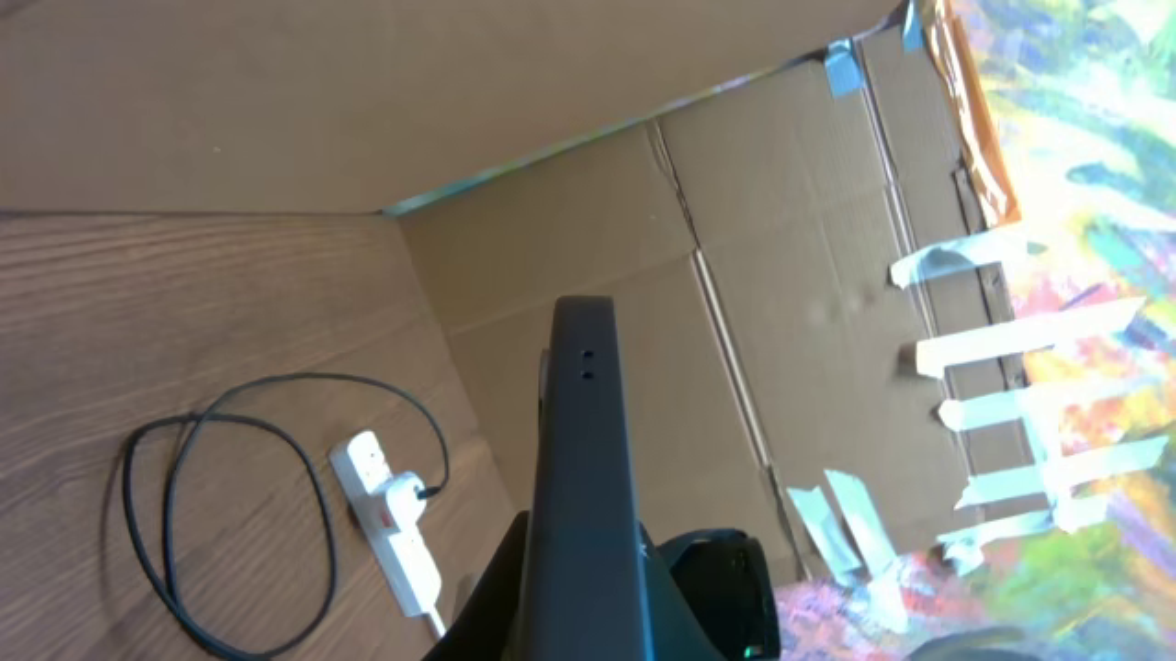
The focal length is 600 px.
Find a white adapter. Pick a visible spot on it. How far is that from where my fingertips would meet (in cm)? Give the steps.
Where the fingertips would meet: pixel (583, 542), depth: about 9.5 cm
White adapter: pixel (386, 502), depth: about 60.7 cm
Ahead = object depth - fingertip depth = 60.7 - 9.5 = 51.2 cm
Right of the fingertips: about -20.6 cm
Down from the fingertips: about 14.0 cm
Straight-line distance = sqrt(ahead^2 + right^2 + down^2) = sqrt(51.2^2 + (-20.6)^2 + 14.0^2) = 56.9 cm
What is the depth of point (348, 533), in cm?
60.3
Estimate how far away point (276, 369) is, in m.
0.582
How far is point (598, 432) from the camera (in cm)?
8.8
